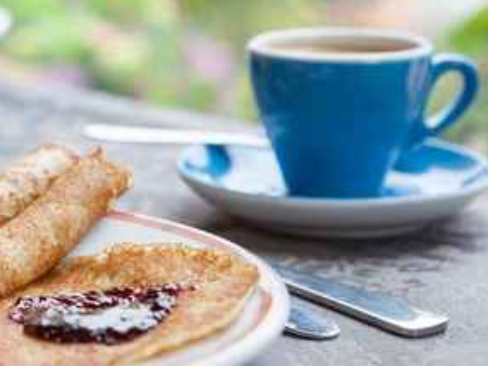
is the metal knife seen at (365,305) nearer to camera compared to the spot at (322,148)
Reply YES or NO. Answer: YES
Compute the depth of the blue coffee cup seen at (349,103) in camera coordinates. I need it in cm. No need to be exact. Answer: 88
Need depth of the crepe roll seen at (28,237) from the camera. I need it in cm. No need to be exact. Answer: 77
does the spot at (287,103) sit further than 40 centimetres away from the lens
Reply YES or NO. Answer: YES
